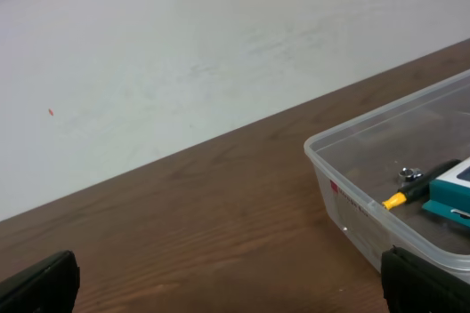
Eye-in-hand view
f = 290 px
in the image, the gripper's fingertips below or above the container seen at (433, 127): below
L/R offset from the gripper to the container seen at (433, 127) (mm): 233 to the right
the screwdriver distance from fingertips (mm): 285
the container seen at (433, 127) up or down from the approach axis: down
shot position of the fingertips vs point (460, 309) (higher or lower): higher
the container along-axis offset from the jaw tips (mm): 260
